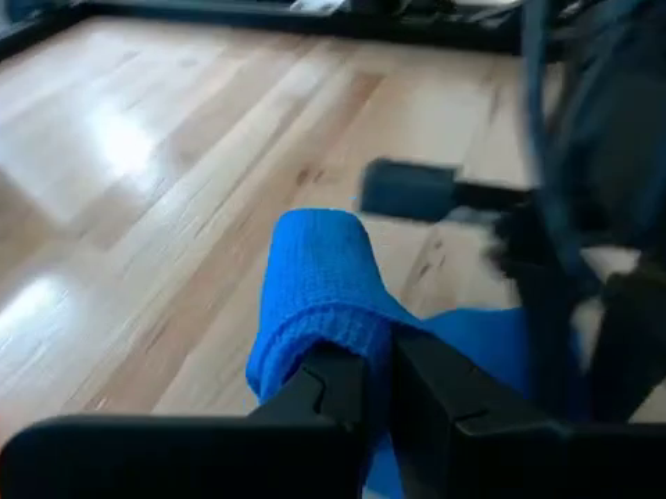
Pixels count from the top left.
point-to-point distance the spot at pixel (33,165)–the blue bandage located at (326,330): 343 millimeters.
the blue bandage located at (326,330) depth: 85 millimeters.
range to the spot at pixel (189,190): 300 millimeters.
d_depth(the spot at pixel (318,54), the spot at pixel (33,165)): 108 millimeters.
the spot at pixel (454,164) z distance from camera: 305 millimeters.
the spot at pixel (491,92)/the spot at pixel (183,186) closer to camera: The spot at pixel (183,186).
the spot at pixel (153,97) depth estimate: 399 millimeters.
point-to-point distance the spot at pixel (183,186)–the spot at pixel (491,92): 257 millimeters.
